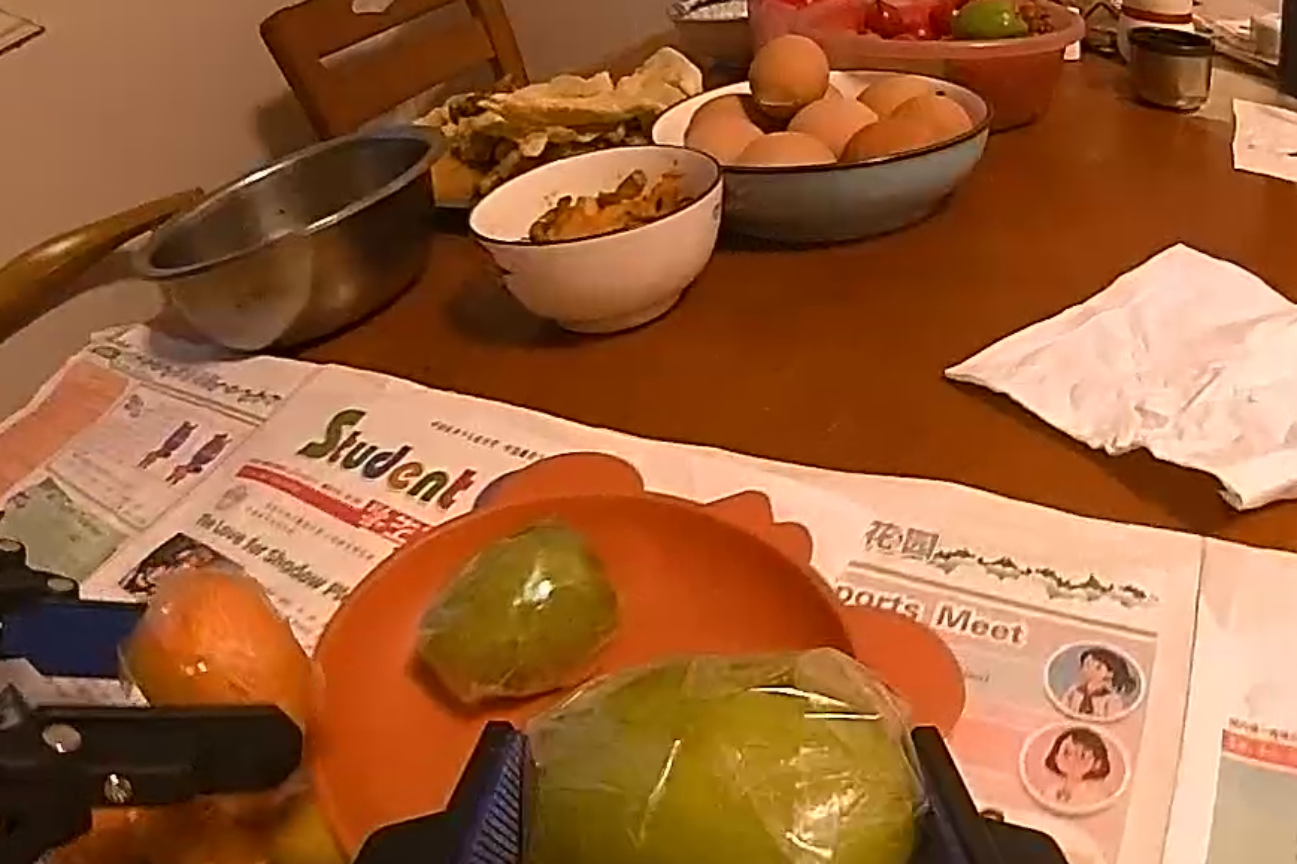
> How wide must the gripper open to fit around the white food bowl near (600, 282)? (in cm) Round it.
10
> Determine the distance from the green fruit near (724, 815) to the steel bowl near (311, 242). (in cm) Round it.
39
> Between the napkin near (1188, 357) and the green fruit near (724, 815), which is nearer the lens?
green fruit
